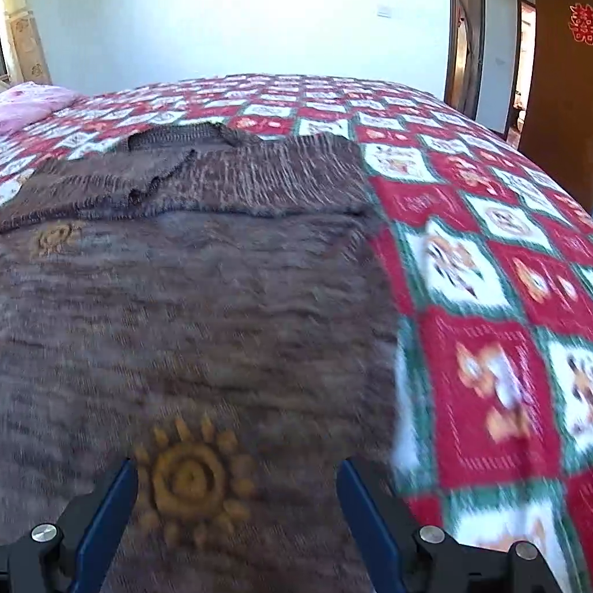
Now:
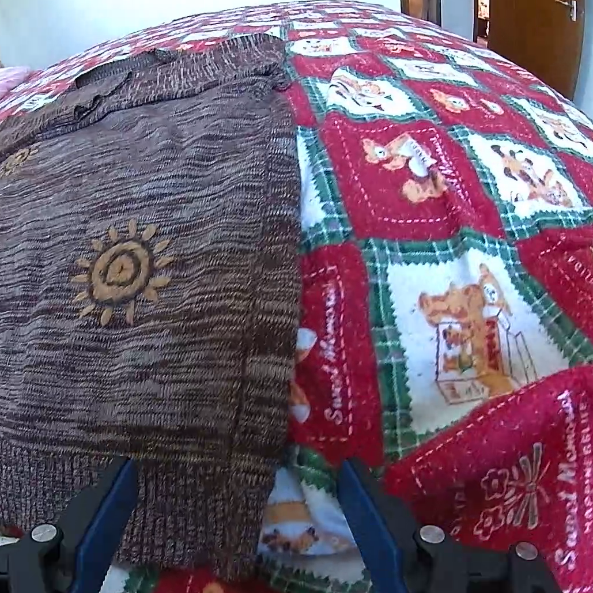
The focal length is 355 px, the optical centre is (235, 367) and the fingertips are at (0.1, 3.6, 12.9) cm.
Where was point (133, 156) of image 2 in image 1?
[204, 305]
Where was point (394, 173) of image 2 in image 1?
[483, 401]
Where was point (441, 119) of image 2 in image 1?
[527, 315]
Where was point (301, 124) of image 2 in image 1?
[398, 309]
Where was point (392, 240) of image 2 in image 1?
[469, 487]
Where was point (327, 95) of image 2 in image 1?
[422, 264]
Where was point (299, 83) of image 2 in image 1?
[389, 232]
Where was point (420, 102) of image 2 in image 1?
[508, 286]
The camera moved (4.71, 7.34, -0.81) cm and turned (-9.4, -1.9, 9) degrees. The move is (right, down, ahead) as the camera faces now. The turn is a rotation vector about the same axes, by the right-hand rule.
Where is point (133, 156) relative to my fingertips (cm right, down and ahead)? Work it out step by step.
Match in image 1: (204, 305)
Lens distortion: too large to triangulate
Estimated depth ≈ 19.1 cm
Right of the camera ≈ -6.5 cm
Down from the camera ≈ -13.5 cm
From the fingertips = (right, down, depth) - fingertips = (-6.5, -13.5, 19.1) - (0.1, 3.6, 12.9) = (-6.6, -17.1, 6.2) cm
Between the fingers? no
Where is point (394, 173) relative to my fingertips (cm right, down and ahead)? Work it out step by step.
Match in image 1: (483, 401)
Lens distortion: too large to triangulate
Estimated depth ≈ 14.8 cm
Right of the camera ≈ 8.1 cm
Down from the camera ≈ -10.0 cm
From the fingertips = (right, down, depth) - fingertips = (8.1, -10.0, 14.8) - (0.1, 3.6, 12.9) = (8.0, -13.6, 1.9) cm
Between the fingers? no
